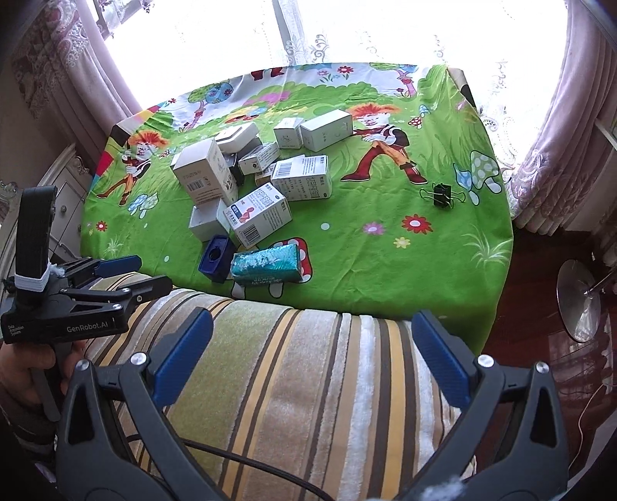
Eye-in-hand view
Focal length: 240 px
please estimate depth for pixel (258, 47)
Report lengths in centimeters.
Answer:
Roughly 56.0 centimeters from the viewpoint.
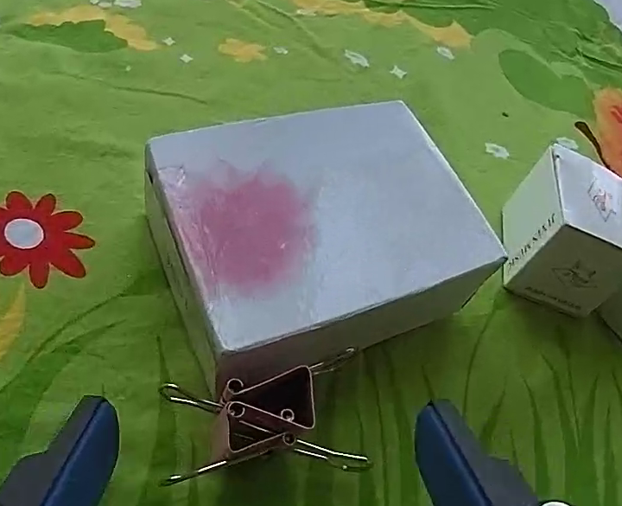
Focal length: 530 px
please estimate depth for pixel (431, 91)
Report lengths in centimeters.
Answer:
Roughly 24.0 centimeters from the viewpoint.
